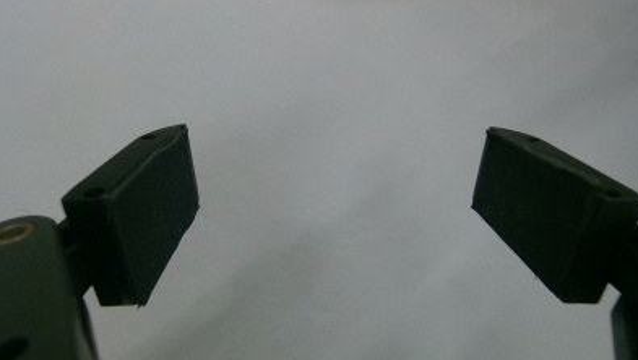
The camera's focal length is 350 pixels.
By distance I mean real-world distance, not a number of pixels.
distance from pixel (489, 114) to pixel (343, 203): 101 millimetres
distance from camera to pixel (497, 192): 92 millimetres
d(pixel (155, 125), pixel (497, 192)): 155 millimetres
